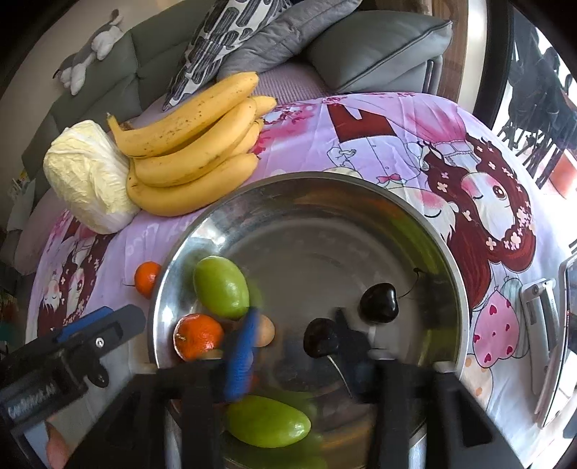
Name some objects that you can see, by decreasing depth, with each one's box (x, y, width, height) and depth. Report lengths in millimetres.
1. yellow banana bunch: [127, 153, 131, 63]; 222 mm
2. yellow banana bunch: [134, 98, 125, 89]; 198 mm
3. stainless steel bowl: [149, 172, 320, 297]; 187 mm
4. yellow banana bunch: [107, 72, 151, 86]; 179 mm
5. small orange tomato: [134, 261, 27, 38]; 174 mm
6. green oval fruit: [193, 256, 56, 63]; 150 mm
7. brown egg: [256, 314, 19, 33]; 143 mm
8. small orange tomato: [173, 314, 51, 47]; 137 mm
9. dark cherry: [359, 283, 40, 41]; 137 mm
10. dark cherry: [303, 318, 36, 40]; 134 mm
11. green oval fruit: [226, 395, 85, 53]; 104 mm

